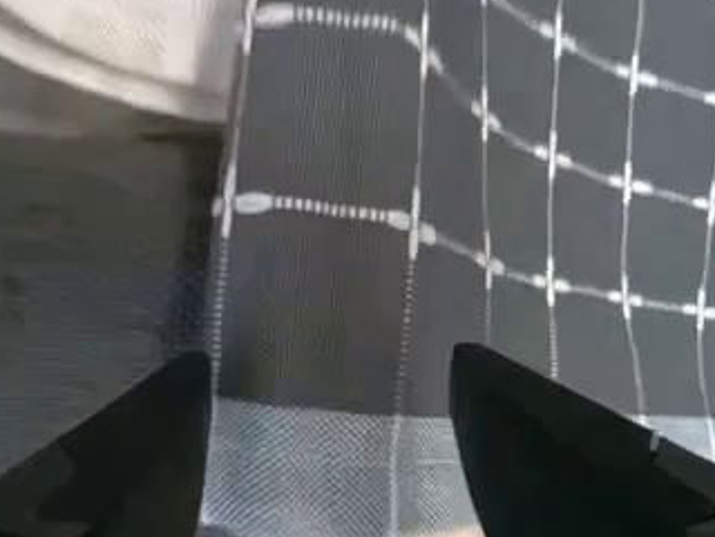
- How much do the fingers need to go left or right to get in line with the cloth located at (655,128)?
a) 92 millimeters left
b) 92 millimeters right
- b) 92 millimeters right
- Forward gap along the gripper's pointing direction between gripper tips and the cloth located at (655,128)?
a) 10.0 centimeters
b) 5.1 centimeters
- a) 10.0 centimeters
